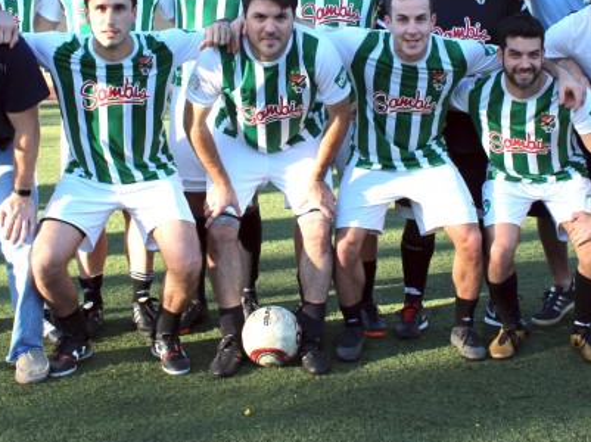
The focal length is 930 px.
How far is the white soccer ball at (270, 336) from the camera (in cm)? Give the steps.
Edge pixels: (270, 305), (270, 367)
True span ≈ 27.0 cm
Span in the image = 367 - 305 = 62 px
Depth = focal length * true span / span in the image = 930 * 27.0 / 62 = 405.0 cm
